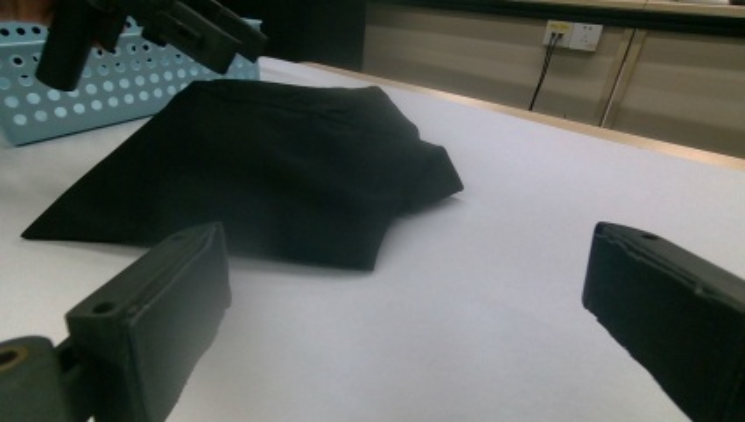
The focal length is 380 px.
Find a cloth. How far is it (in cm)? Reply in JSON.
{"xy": [266, 167], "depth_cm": 24.6}
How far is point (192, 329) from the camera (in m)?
0.07
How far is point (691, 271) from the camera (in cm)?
6.8
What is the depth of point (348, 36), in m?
1.37
